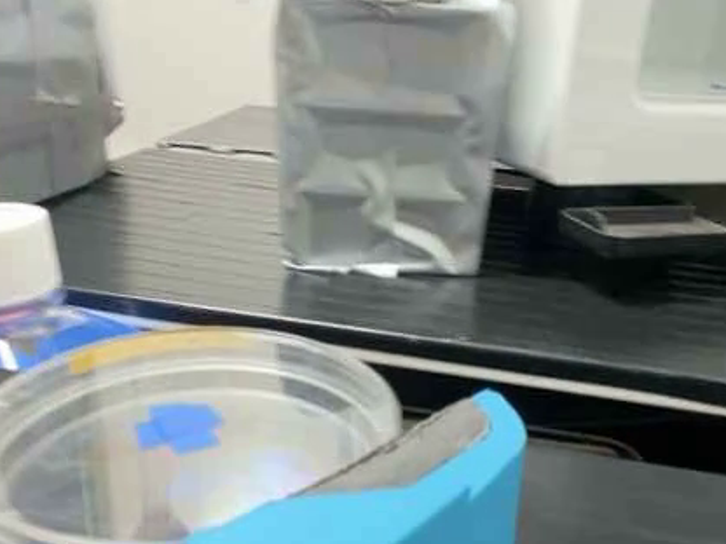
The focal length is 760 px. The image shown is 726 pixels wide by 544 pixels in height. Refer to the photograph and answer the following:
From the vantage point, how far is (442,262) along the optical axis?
340 mm

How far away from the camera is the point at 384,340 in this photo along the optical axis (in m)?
0.28

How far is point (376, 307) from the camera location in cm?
30.7

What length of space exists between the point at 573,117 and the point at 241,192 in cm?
21.9

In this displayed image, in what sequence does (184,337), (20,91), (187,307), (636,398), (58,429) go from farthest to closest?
(20,91) > (187,307) > (636,398) > (184,337) > (58,429)

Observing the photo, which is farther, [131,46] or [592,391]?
[131,46]

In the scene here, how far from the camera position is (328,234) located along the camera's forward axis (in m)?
0.34

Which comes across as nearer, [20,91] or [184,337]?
[184,337]

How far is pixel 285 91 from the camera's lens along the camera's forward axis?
12.52 inches

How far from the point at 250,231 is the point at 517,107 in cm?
14.8

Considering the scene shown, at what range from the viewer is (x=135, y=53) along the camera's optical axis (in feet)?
4.34

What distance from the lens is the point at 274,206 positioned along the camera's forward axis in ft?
1.46

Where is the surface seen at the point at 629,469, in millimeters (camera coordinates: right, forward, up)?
(68, 189, -51)

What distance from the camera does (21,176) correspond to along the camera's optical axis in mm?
403

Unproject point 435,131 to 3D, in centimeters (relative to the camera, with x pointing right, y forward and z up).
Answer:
(3.0, 32.1, 5.9)

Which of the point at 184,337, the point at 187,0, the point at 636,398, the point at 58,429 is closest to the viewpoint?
the point at 58,429

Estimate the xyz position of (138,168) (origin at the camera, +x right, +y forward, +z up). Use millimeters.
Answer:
(-148, 518, 68)

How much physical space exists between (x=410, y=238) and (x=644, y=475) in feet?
0.56

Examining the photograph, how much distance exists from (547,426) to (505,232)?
15.3 centimetres

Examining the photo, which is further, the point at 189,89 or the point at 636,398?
the point at 189,89

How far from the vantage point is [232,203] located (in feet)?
1.47

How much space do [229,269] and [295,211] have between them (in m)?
0.04

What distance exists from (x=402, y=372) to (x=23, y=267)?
0.13 m
